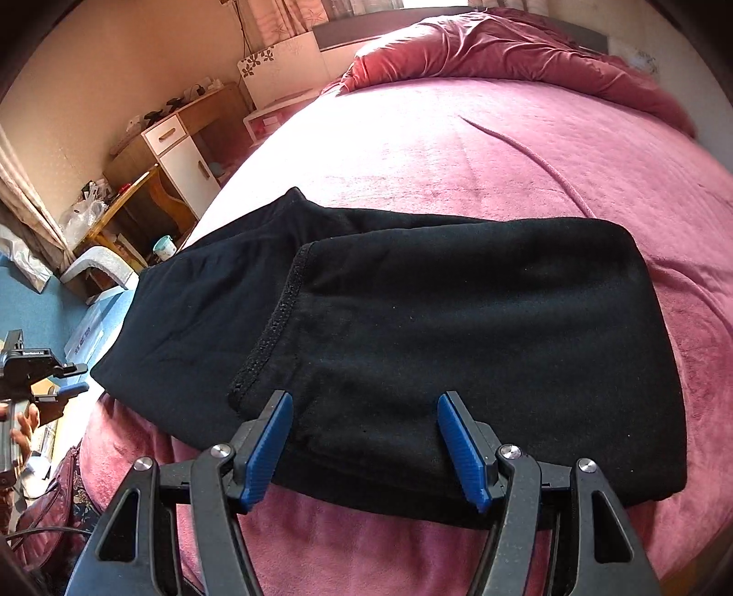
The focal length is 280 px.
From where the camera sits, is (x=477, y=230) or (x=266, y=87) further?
(x=266, y=87)

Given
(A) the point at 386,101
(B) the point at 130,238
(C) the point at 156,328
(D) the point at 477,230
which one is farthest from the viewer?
(B) the point at 130,238

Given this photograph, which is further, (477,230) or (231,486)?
(477,230)

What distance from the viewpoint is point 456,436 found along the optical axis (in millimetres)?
91

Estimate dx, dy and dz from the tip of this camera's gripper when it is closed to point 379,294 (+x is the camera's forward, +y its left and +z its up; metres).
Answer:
(0.034, -0.008, 0.050)

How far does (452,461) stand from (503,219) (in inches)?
7.85

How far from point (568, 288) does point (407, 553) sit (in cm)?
17.2

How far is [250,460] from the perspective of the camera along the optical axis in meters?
0.072

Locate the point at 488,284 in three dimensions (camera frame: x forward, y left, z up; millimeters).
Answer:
(145, -70, 19)

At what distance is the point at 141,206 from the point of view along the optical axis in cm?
100.5

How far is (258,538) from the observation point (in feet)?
0.420

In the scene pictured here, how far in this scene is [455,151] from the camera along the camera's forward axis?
0.979 ft

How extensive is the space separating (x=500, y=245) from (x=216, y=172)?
6.181ft

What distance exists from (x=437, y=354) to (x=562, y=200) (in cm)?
21.8

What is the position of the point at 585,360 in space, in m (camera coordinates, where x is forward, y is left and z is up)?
(0.105, -0.109, -0.021)

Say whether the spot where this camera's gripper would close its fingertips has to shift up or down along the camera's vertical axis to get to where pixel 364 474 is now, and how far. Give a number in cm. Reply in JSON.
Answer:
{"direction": "down", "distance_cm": 3.5}

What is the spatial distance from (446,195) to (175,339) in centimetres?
29.2

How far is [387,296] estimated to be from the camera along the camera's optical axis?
0.529ft

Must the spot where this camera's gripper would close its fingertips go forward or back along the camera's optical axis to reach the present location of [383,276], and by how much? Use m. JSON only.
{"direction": "forward", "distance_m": 0.035}

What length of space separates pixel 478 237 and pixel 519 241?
2.6cm

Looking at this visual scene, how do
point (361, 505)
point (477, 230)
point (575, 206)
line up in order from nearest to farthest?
point (361, 505)
point (477, 230)
point (575, 206)

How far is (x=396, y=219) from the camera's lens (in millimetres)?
201

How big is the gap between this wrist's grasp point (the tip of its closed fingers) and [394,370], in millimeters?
19

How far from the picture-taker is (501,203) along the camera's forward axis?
22.0 cm

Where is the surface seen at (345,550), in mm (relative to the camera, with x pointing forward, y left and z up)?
(119, 10, -132)

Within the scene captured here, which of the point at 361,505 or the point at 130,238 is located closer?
the point at 361,505

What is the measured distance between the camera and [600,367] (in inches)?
3.93
